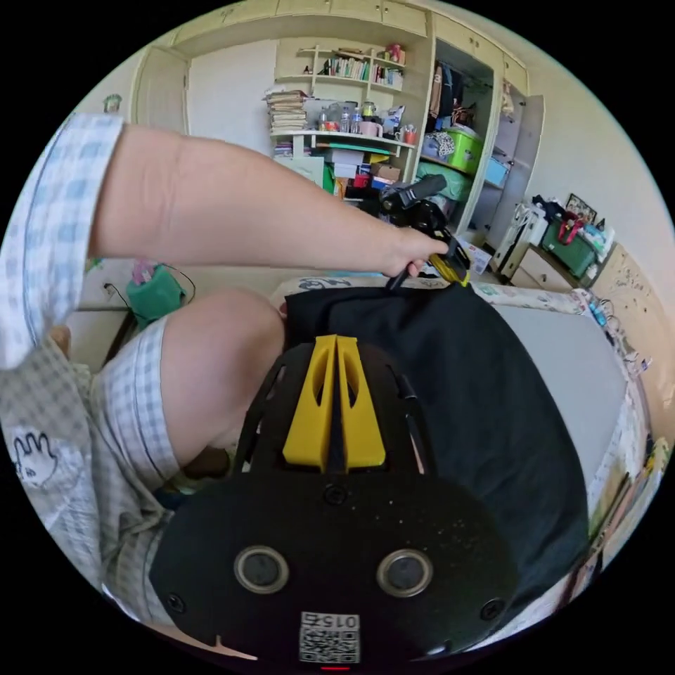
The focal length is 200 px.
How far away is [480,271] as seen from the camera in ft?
5.300

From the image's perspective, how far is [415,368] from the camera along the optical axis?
0.262 meters

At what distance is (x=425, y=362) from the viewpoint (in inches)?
10.53

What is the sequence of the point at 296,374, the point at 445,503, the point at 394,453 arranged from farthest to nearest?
the point at 296,374
the point at 394,453
the point at 445,503

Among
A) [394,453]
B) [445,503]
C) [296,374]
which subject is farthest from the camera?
[296,374]

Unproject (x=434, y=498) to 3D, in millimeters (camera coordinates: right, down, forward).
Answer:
(27, 43, 42)

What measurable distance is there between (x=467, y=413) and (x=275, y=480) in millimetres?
274

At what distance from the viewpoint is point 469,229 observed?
2.010 meters

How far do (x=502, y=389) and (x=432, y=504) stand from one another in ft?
1.053

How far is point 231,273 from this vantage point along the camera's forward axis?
141.6cm

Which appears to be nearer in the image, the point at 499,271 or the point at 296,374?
the point at 296,374

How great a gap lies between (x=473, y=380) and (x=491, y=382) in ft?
0.124

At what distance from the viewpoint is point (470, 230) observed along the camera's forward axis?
6.642 feet

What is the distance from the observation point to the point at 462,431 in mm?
217

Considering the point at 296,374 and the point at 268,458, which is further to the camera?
the point at 296,374

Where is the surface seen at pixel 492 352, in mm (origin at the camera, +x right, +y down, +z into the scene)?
(275, 14, 294)

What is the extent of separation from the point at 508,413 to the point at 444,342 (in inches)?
6.13

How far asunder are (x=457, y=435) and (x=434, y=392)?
66 mm

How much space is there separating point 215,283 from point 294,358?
162.9 cm

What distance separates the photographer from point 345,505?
0.042 metres

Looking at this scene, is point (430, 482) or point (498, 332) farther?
point (498, 332)

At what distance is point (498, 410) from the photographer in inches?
9.19

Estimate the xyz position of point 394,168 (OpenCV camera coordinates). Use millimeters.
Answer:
(548, -1722, 1454)
